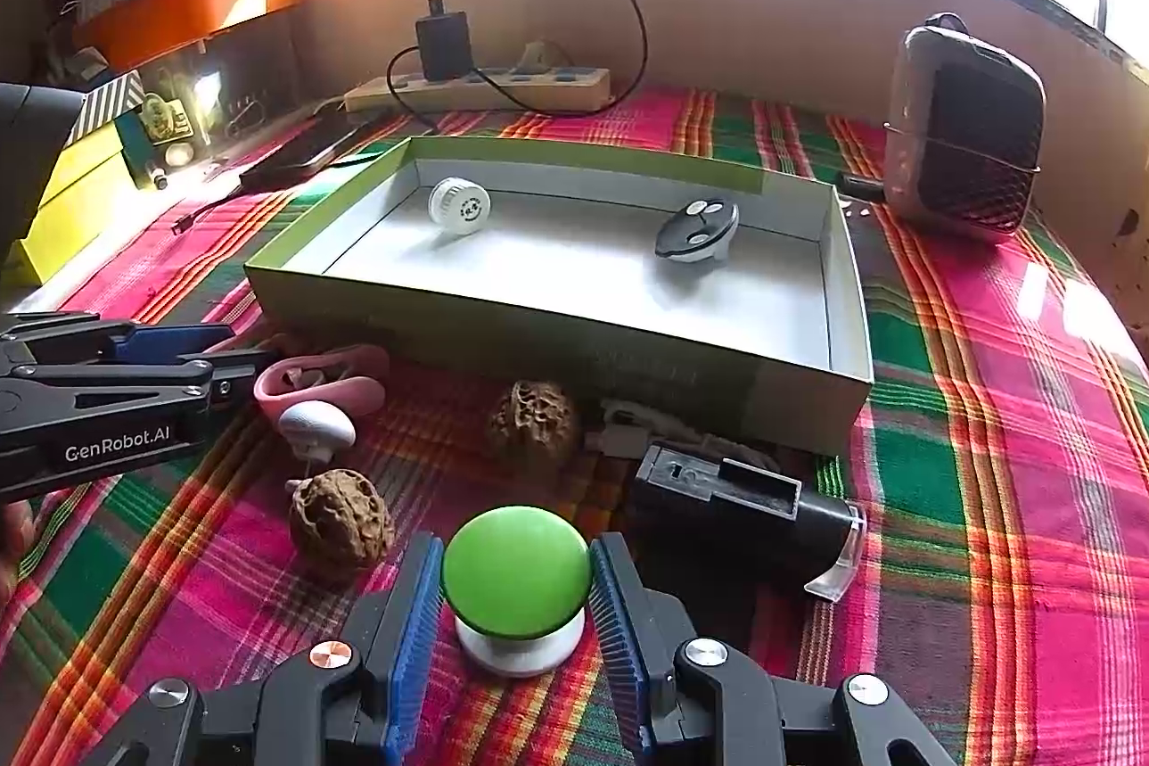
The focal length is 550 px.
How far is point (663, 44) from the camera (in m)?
0.440
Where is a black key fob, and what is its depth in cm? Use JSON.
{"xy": [698, 229], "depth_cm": 22.4}
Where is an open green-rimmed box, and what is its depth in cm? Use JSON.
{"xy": [560, 341], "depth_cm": 17.2}
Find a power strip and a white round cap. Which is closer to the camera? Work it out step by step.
Power strip: pixel (480, 86), depth ≈ 42.3 cm
White round cap: pixel (459, 204), depth ≈ 25.5 cm
Depths: 25.5 < 42.3
Closer: white round cap
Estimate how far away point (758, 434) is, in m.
0.166
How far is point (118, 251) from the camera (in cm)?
34.9
